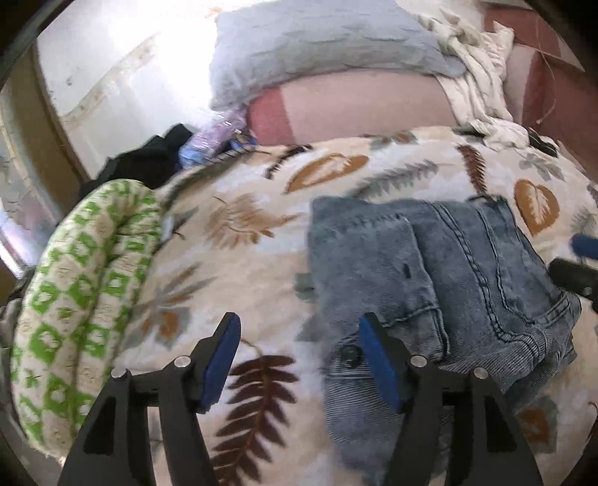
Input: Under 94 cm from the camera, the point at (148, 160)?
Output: Yes.
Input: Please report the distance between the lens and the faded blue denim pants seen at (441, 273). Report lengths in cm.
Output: 13.2 cm.
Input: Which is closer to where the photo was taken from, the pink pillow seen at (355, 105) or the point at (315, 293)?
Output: The point at (315, 293).
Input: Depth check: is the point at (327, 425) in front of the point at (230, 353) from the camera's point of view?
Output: No.
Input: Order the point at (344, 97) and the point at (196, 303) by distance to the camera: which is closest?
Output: The point at (196, 303).
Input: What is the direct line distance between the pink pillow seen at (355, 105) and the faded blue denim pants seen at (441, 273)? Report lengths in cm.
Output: 47.0 cm.
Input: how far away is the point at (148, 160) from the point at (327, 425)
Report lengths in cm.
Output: 70.0 cm.
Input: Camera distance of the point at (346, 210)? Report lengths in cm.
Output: 19.5 cm.
